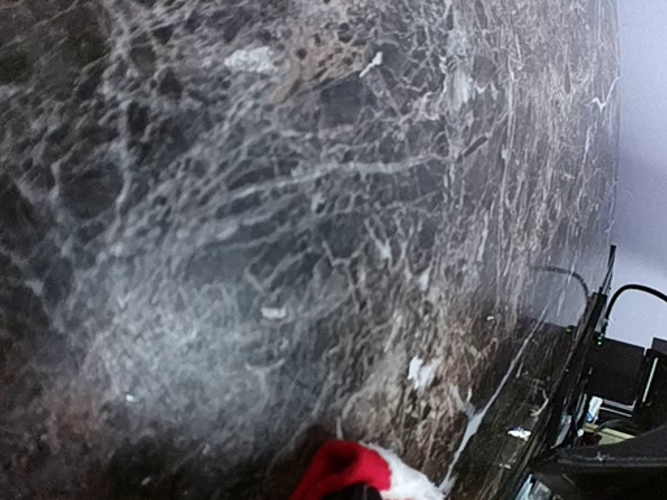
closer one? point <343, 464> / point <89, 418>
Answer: Point <89, 418>
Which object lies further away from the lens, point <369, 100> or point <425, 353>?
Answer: Point <425, 353>
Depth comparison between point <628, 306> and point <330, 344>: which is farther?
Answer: Point <628, 306>
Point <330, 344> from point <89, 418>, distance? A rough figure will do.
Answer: 0.05m
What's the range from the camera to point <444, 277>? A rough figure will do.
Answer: 0.12m
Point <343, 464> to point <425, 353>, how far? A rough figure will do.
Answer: 0.04m
